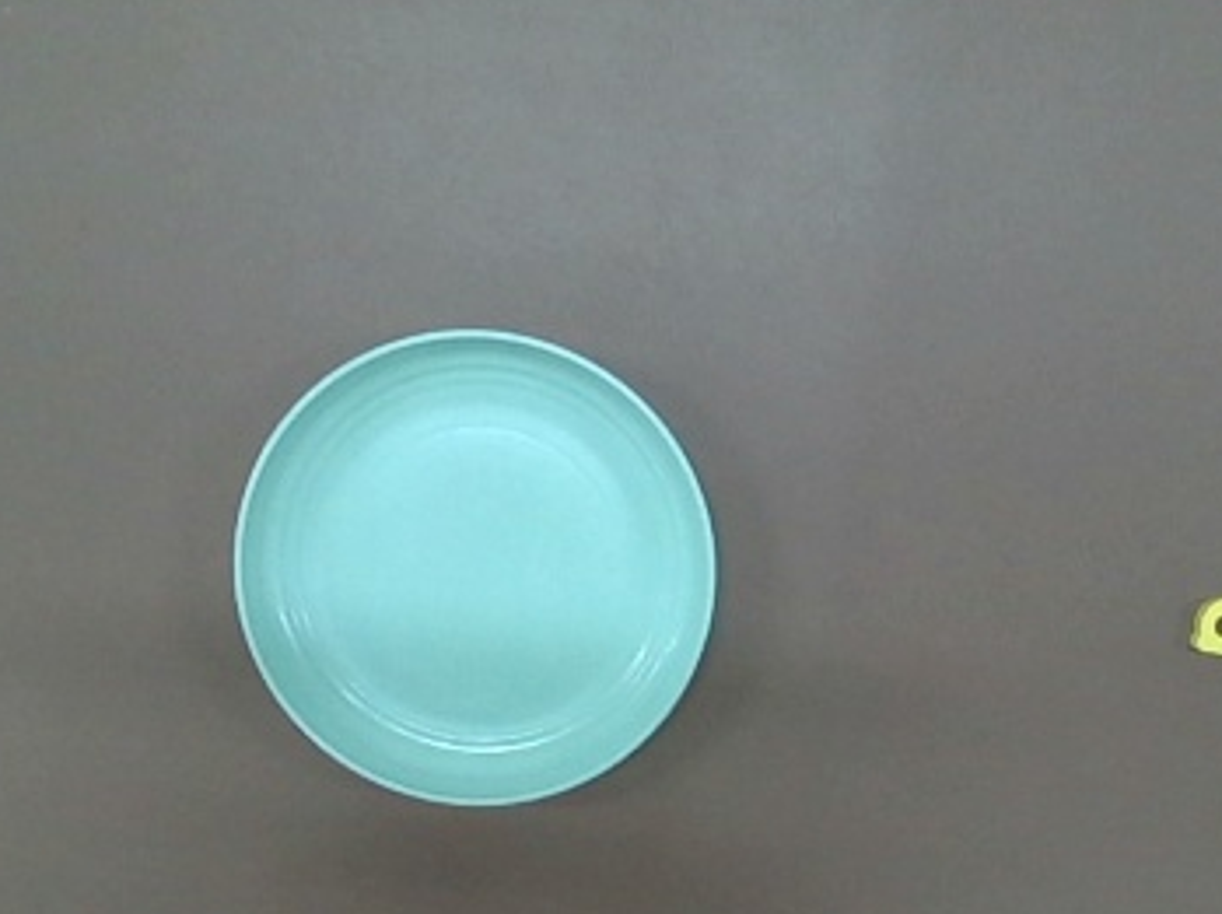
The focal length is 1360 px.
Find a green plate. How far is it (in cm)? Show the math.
Location: (477, 544)
Edge pixels: (236, 569), (712, 569)
Apparent size = 712 − 236 = 476 px
Physical size ≈ 19.7 cm
Distance = focal length × physical size / apparent size = 1360 × 19.7 / 476 = 56.3 cm
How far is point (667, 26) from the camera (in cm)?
53.8
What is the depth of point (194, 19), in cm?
53.7
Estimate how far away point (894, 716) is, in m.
0.599
